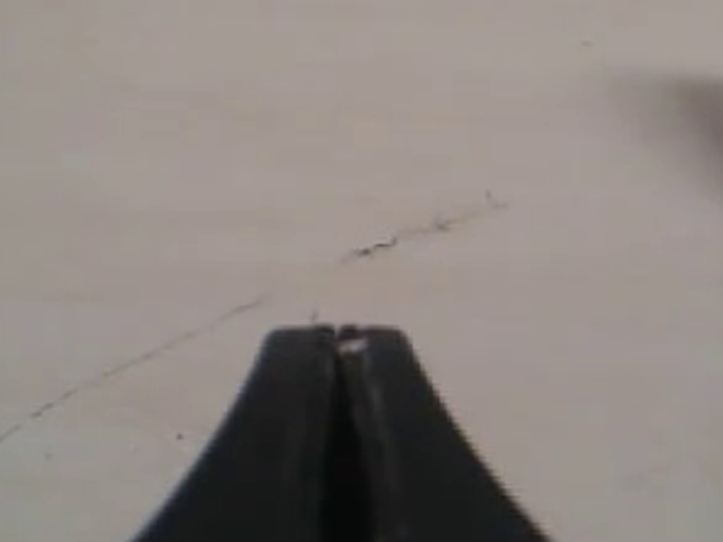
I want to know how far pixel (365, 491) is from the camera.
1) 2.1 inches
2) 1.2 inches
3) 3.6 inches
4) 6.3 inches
3
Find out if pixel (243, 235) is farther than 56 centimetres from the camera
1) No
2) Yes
1
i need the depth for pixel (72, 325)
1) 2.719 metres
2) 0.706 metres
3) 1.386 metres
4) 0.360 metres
4
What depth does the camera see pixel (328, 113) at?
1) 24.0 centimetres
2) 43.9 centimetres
2
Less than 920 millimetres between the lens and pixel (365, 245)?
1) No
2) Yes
2
